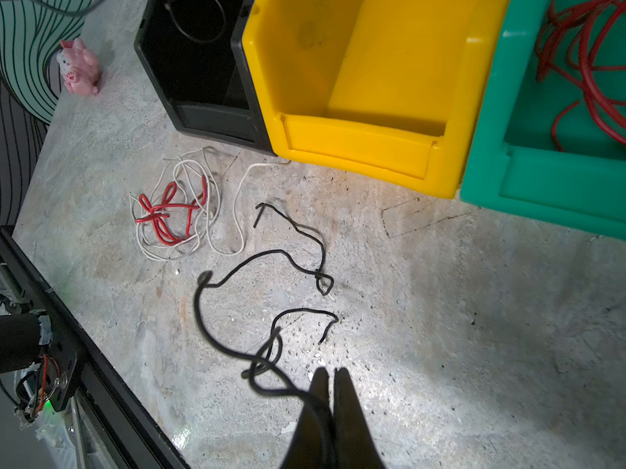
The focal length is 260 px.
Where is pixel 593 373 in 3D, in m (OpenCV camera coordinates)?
(0.129, 0.060, 0.113)

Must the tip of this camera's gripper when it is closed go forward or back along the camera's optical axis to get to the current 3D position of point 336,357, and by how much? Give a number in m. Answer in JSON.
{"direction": "forward", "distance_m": 0.080}

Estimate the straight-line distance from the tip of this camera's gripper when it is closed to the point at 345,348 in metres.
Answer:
0.083

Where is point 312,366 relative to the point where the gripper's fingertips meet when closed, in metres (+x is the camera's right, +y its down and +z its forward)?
(-0.005, 0.036, 0.088)

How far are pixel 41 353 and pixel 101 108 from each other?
0.313 m

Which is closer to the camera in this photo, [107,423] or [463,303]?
[463,303]

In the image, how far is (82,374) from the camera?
32.2cm

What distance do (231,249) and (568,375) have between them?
9.08 inches

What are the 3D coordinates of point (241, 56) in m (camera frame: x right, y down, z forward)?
(-0.039, -0.093, 0.149)

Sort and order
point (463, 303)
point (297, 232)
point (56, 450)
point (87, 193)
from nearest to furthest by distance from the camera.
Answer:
point (463, 303), point (297, 232), point (56, 450), point (87, 193)

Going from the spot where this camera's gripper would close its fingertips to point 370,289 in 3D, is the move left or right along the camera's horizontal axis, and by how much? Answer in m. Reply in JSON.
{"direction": "right", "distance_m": 0.033}

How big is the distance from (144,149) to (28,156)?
0.387m

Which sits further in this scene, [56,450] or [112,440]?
[56,450]

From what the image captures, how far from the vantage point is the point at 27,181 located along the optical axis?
54.1cm

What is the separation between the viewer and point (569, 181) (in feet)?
0.307

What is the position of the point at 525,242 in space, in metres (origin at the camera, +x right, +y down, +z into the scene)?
(0.112, 0.004, 0.132)

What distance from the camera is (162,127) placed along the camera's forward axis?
0.317m

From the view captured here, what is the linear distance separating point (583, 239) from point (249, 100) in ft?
0.642

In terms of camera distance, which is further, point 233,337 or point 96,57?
point 96,57

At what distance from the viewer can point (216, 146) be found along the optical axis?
265 millimetres

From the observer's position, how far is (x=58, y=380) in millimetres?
318

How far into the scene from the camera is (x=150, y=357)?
0.269 metres

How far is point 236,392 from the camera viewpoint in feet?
0.697

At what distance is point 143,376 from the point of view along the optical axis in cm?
27.0

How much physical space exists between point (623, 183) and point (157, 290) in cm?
33.6

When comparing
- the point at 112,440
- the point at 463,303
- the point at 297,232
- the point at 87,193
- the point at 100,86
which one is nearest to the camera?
the point at 463,303

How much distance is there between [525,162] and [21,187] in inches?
30.34
